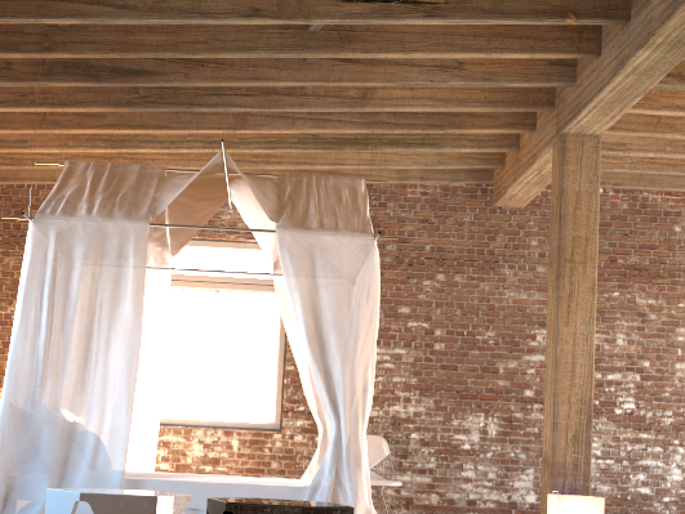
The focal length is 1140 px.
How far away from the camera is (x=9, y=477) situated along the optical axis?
22.6 feet

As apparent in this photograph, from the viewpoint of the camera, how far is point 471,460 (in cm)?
1066

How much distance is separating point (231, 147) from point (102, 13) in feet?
9.88

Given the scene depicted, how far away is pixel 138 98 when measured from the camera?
856 cm

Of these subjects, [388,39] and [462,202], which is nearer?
[388,39]

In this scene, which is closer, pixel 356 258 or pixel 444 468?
pixel 356 258

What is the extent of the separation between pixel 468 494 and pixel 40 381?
4.97m

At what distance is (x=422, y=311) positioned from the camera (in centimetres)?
1088

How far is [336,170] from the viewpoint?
11.0 meters

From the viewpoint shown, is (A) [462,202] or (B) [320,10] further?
(A) [462,202]

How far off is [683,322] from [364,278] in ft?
16.0

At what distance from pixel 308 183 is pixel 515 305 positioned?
11.5 ft

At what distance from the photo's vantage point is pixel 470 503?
1059 cm

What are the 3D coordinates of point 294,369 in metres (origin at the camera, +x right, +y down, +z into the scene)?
(-0.45, 1.06, 10.69)

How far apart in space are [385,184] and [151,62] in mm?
3576

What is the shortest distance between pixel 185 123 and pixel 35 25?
6.40 feet

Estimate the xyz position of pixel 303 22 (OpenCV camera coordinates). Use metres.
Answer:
(-0.24, -1.40, 6.94)

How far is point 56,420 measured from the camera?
22.8 ft

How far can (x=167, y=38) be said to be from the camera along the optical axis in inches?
293

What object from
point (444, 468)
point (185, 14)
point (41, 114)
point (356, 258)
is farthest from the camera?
point (444, 468)

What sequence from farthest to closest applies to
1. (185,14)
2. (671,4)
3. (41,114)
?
(41,114) > (185,14) > (671,4)

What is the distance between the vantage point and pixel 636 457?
1078cm

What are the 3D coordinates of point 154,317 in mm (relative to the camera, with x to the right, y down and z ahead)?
(-1493, 481, 8958)
